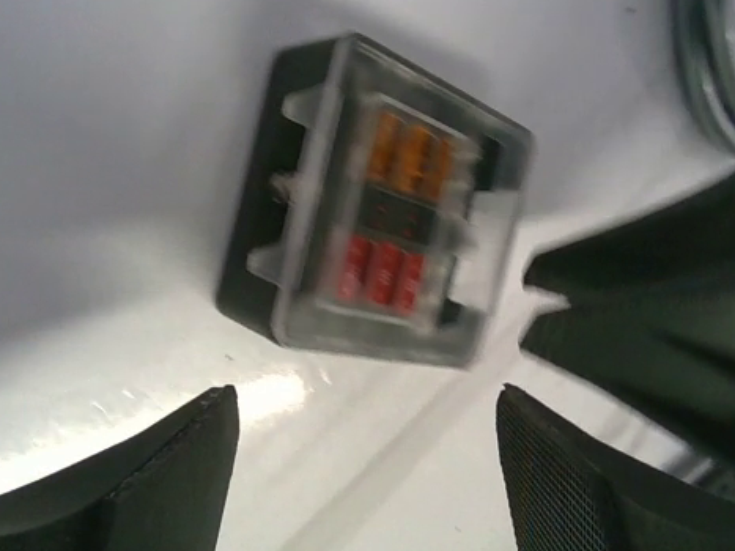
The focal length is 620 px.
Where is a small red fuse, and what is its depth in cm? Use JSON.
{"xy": [358, 254], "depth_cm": 17.6}
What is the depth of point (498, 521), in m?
0.32
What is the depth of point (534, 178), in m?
0.27
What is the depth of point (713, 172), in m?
0.38
